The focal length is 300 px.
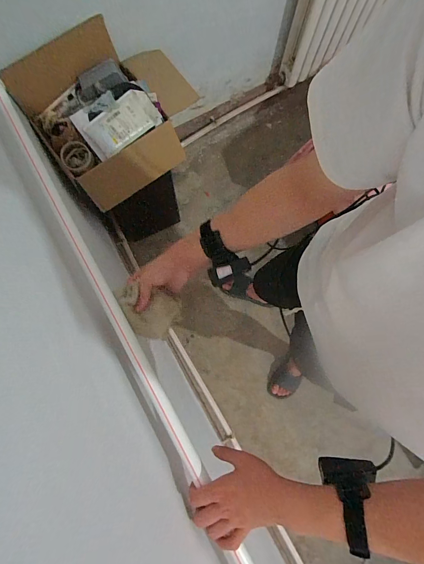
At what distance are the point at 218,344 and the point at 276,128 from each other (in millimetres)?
1259

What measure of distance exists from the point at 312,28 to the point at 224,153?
67.0cm

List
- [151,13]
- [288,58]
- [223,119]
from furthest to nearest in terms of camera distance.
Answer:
[223,119] → [288,58] → [151,13]

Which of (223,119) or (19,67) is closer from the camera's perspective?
(19,67)

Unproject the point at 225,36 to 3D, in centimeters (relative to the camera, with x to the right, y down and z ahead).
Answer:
(5.6, -100.1, 123.3)

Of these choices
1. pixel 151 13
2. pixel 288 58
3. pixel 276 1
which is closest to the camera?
pixel 151 13

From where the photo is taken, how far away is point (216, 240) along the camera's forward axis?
19.34 inches

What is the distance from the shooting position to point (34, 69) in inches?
35.36

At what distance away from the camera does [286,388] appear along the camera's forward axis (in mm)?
1350

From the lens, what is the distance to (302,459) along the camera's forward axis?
4.304ft

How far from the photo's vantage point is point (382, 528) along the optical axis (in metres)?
0.329

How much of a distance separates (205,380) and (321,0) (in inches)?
61.71

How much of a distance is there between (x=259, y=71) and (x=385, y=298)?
158.2 cm

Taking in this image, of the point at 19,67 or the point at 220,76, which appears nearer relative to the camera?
the point at 19,67

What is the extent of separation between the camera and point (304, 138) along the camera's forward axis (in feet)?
5.940

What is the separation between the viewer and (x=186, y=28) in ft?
3.665

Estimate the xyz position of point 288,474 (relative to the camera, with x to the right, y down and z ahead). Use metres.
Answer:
(0.328, 0.828, 1.298)

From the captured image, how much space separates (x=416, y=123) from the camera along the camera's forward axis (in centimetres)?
20.5

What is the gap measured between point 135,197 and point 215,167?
804mm

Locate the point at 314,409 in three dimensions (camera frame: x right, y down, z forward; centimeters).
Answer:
(46.0, 57.5, 135.7)

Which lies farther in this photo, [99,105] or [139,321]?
[99,105]

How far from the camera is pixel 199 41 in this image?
3.920 feet

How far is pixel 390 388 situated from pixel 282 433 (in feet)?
3.795
